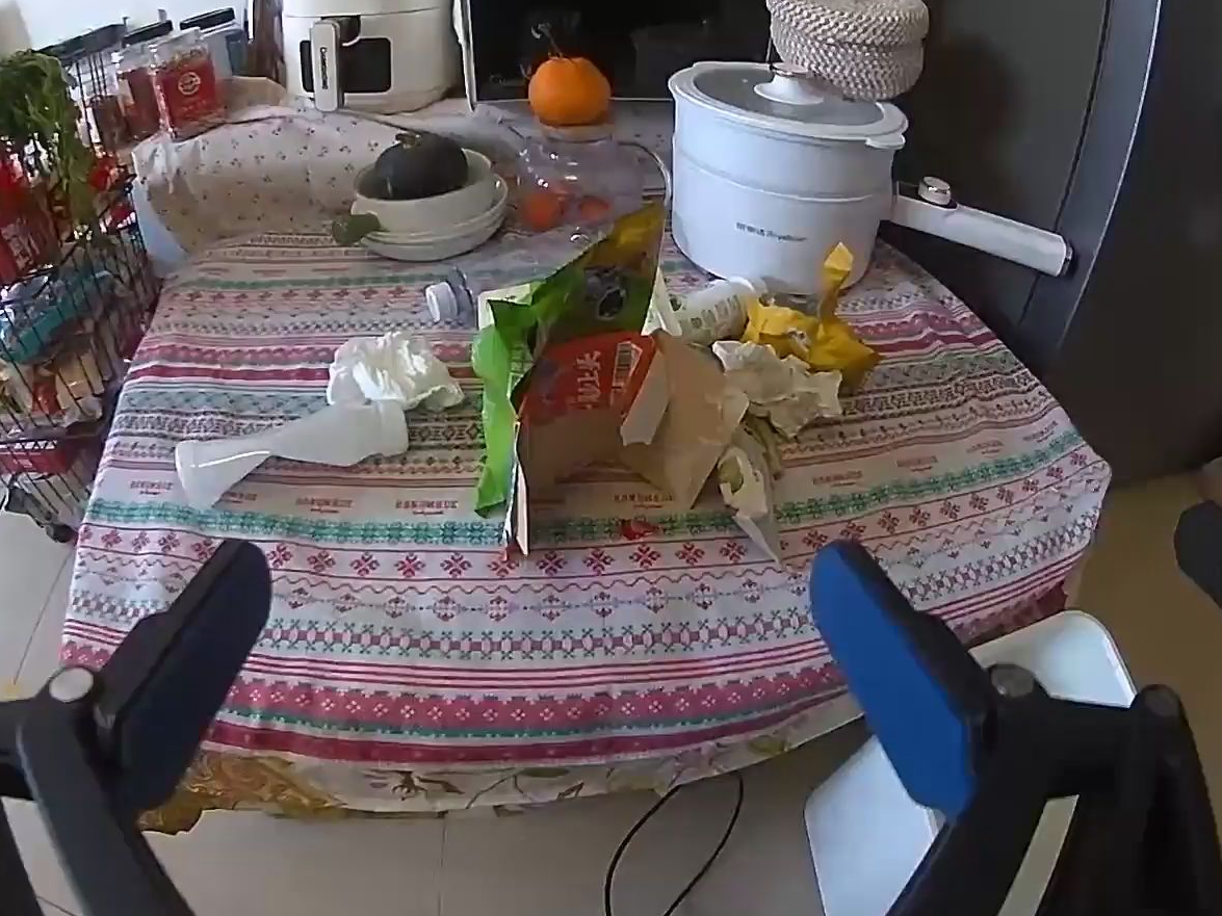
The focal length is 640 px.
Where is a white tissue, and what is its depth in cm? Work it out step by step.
Location: (394, 365)
Edge pixels: (331, 366), (447, 372)
Span in pixels = √((447 − 331)² + (372 − 366)²) = 116 px
Actual span ≈ 8.7 cm
Depth = focal length × actual span ÷ span in pixels = 640 × 8.7 ÷ 116 = 48.0 cm
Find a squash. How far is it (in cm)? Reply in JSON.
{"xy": [567, 93], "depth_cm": 57.4}
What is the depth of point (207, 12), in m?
0.864
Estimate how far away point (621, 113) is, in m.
0.660
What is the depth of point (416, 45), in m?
0.726
